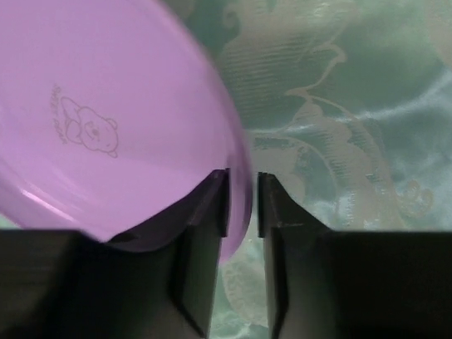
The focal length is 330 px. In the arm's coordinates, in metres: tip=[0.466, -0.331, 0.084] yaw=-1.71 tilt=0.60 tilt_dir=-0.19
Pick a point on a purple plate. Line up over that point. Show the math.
Purple plate: pixel (114, 116)
Going straight down, the gripper lands at: (241, 169)
Gap right in the image ≈ -0.067 m
Gap up in the image ≈ 0.023 m
Image right, in the arm's axes = (cos(yaw), sin(yaw)) = (cos(-1.71), sin(-1.71)) = (-0.139, -0.990)
Image up, in the arm's axes = (-sin(yaw), cos(yaw)) = (0.990, -0.139)
Move = gap right × image right + gap up × image up = -0.067 × (-0.139, -0.990) + 0.023 × (0.990, -0.139) = (0.032, 0.063) m
New position = tip + move = (0.466, -0.331) + (0.032, 0.063) = (0.498, -0.268) m
Length of the move = √(0.032² + 0.063²) = 0.071 m
Lined up to begin with (within 0.02 m)? 0.071 ≥ 0.02, so no
